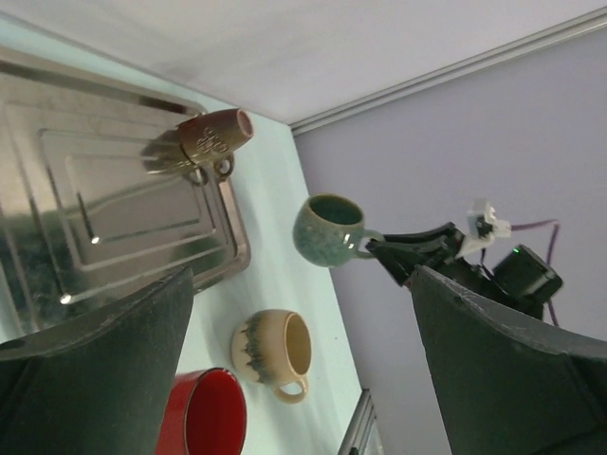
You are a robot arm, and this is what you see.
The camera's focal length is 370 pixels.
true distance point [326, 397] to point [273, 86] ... 61.4 centimeters
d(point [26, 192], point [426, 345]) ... 32.8 centimeters
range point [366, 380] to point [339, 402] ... 23.5 centimeters
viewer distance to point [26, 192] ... 30.2 centimeters
